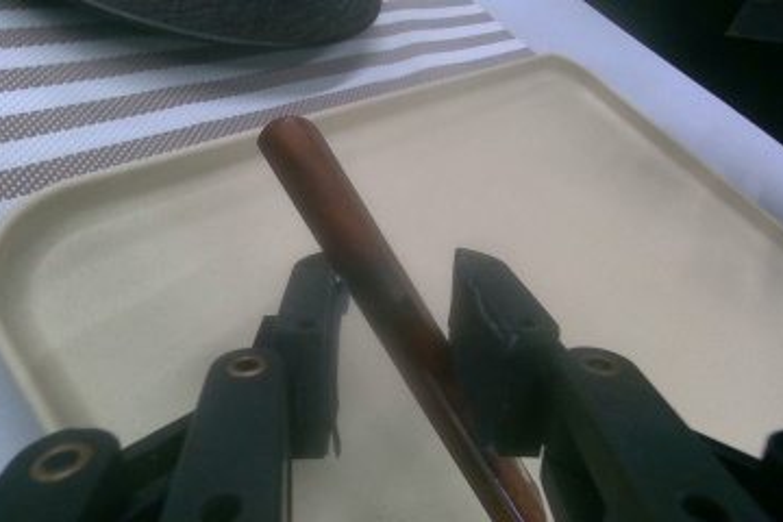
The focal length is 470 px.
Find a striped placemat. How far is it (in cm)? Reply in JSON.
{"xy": [44, 92], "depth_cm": 16.5}
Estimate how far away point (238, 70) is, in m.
0.21
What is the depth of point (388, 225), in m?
0.18
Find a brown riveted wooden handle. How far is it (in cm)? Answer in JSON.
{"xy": [290, 142], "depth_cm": 8.2}
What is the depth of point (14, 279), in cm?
11.8
